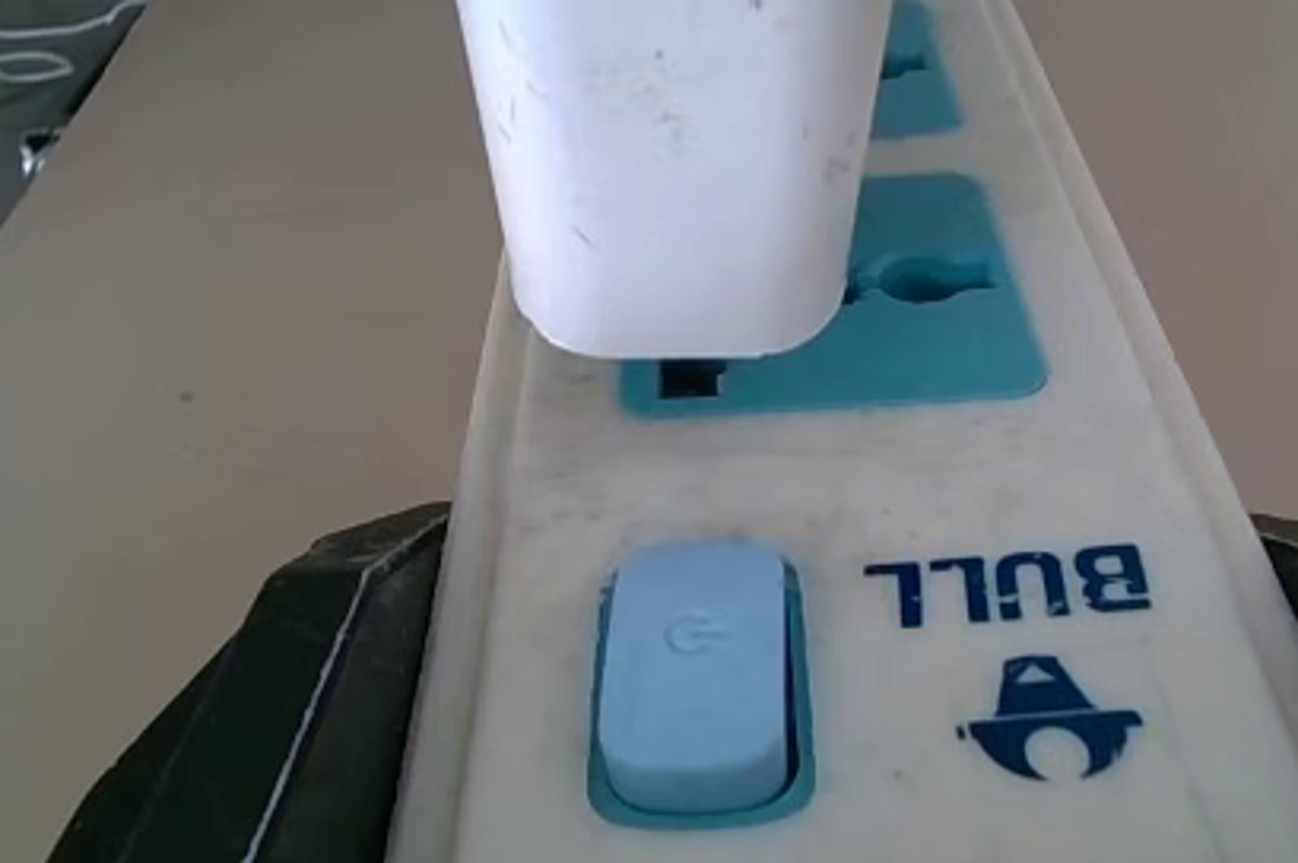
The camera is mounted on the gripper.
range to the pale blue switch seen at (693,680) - 7.5 centimetres
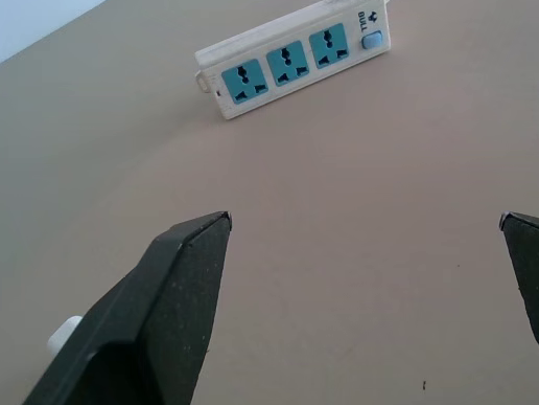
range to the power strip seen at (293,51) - 35.1 centimetres
